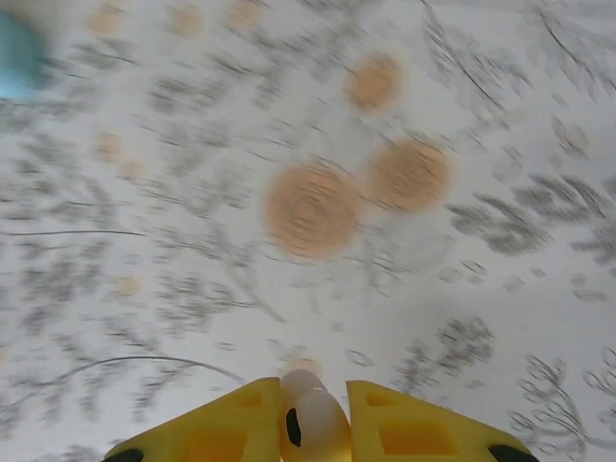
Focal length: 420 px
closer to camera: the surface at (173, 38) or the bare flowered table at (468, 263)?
the bare flowered table at (468, 263)
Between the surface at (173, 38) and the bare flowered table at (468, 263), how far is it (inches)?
6.3 in
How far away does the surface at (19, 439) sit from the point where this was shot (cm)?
21.5 cm
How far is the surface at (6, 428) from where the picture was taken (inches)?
8.6 in
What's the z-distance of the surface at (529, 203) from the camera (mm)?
146 mm
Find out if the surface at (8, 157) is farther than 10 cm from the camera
yes
